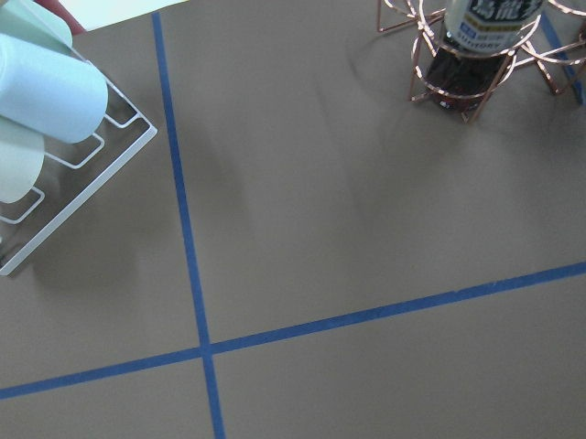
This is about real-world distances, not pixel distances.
Q1. What distance separates point (299, 154) from point (196, 351)?
A1. Best guess: 21.5 cm.

Q2. hey which is further back, point (196, 351) or point (80, 180)
A2. That would be point (80, 180).

Q3. Between point (80, 180) and point (5, 230), what's the distance?
A3. It comes to 9.7 cm.

Q4. is point (5, 230) nearer to camera compared to point (421, 246)
True or false?
A4. False.

Q5. Quick sanity check: point (272, 16) more than 36 cm out from the camera? True or false?
A5. True.

Q6. Estimate how far from the lens point (299, 154) is.
A6. 42.8 cm, roughly.

Q7. Roughly how far is point (421, 246) from point (272, 16) in the actual scene?
A7. Around 30.0 cm.

